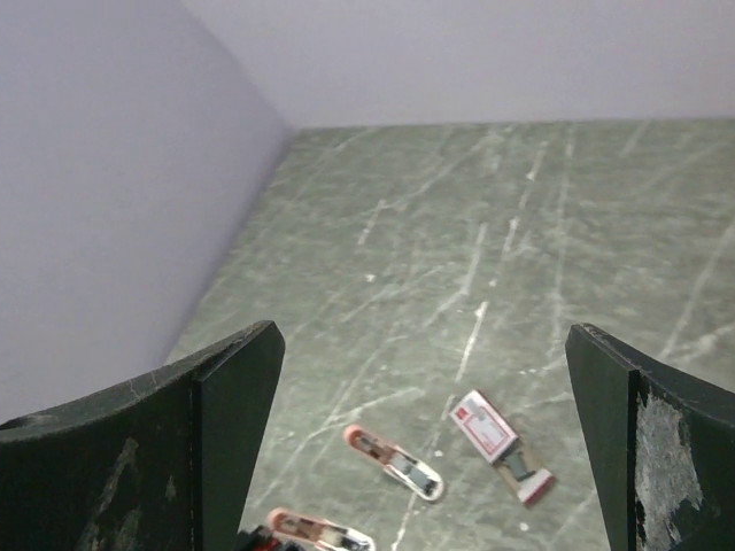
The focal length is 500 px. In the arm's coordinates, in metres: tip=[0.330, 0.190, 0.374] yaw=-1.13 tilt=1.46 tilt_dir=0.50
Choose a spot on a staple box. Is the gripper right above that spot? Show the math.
Staple box: pixel (496, 439)
Spot straight below the gripper: (613, 505)
Offset right in the picture ≈ -0.098 m
Offset up in the picture ≈ 0.064 m
Picture right, in the arm's axes = (cos(yaw), sin(yaw)) = (cos(-1.13), sin(-1.13)) = (0.427, -0.904)
Picture up, in the arm's axes = (-sin(yaw), cos(yaw)) = (0.904, 0.427)
Move = offset right × picture right + offset up × picture up = -0.098 × (0.427, -0.904) + 0.064 × (0.904, 0.427) = (0.016, 0.116) m
Target = tip + move = (0.330, 0.190) + (0.016, 0.116) = (0.346, 0.306) m
Length of the move = √(0.016² + 0.116²) = 0.117 m
Lined up (within 0.02 m)? 0.117 ≥ 0.02, so no
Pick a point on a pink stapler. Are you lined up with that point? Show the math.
Pink stapler: pixel (397, 463)
Spot straight below the gripper: (613, 505)
Offset right in the picture ≈ -0.205 m
Offset up in the picture ≈ 0.049 m
Picture right, in the arm's axes = (cos(yaw), sin(yaw)) = (cos(-1.13), sin(-1.13)) = (0.427, -0.904)
Picture up, in the arm's axes = (-sin(yaw), cos(yaw)) = (0.904, 0.427)
Move = offset right × picture right + offset up × picture up = -0.205 × (0.427, -0.904) + 0.049 × (0.904, 0.427) = (-0.043, 0.206) m
Target = tip + move = (0.330, 0.190) + (-0.043, 0.206) = (0.287, 0.396) m
Length of the move = √((-0.043)² + 0.206²) = 0.210 m
Lined up (within 0.02 m)? 0.210 ≥ 0.02, so no
